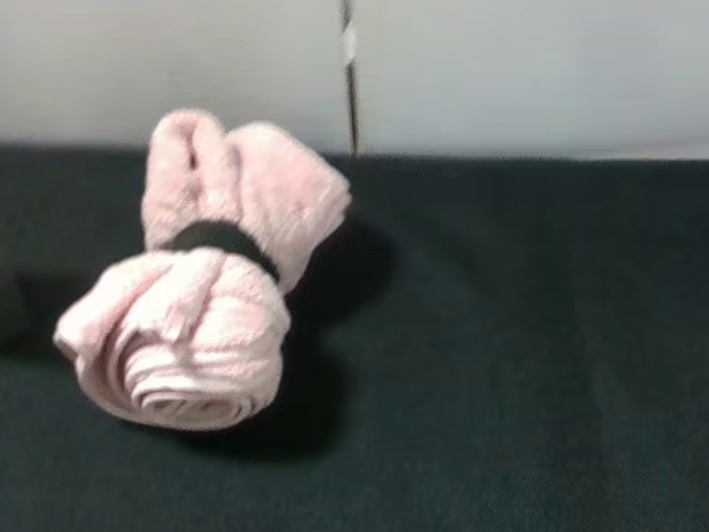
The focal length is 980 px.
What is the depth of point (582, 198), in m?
0.62
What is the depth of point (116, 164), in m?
0.62
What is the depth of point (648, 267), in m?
0.59
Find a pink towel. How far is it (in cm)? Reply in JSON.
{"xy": [171, 341], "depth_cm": 43.9}
